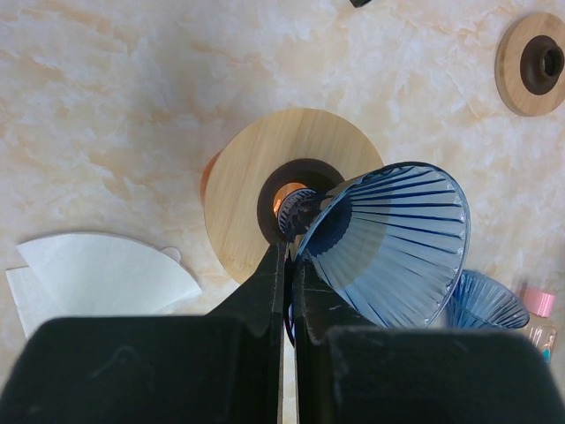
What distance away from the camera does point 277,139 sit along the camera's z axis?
0.198m

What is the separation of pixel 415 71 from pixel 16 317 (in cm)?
45.7

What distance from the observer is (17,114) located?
0.898 ft

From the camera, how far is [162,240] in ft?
1.059

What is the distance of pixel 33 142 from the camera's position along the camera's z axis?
0.280 meters

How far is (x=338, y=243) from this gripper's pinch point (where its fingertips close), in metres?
0.047

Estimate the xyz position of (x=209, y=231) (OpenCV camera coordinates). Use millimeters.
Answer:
(-44, 11, 194)

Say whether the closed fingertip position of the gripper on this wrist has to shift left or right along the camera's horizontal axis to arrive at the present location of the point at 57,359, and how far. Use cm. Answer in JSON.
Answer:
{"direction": "left", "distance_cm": 2.2}

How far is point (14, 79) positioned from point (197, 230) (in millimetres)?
189

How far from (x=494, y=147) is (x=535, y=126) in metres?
0.073

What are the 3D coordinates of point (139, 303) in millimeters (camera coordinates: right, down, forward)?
(-138, 85, 321)

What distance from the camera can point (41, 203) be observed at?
287mm

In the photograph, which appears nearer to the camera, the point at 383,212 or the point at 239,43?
the point at 383,212

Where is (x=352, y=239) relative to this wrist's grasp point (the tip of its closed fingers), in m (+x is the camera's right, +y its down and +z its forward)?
(0.034, -0.005, 0.036)

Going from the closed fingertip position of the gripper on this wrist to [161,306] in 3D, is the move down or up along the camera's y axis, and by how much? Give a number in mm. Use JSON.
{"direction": "down", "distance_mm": 70}

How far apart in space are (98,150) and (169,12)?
0.135 metres

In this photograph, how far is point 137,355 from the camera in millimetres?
32

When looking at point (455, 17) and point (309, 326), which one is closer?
point (309, 326)

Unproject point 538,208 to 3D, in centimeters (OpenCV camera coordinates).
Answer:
(34.5, -0.5, 46.9)

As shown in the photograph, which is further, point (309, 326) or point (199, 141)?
point (199, 141)

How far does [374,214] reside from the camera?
17.7 cm

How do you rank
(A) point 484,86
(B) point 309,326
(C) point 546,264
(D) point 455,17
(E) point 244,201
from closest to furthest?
(B) point 309,326, (E) point 244,201, (D) point 455,17, (A) point 484,86, (C) point 546,264

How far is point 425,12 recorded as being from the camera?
373 mm

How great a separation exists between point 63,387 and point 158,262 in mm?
305

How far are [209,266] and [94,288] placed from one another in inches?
4.06

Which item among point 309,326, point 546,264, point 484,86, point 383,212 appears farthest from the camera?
point 546,264

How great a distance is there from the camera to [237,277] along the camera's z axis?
20.3 centimetres
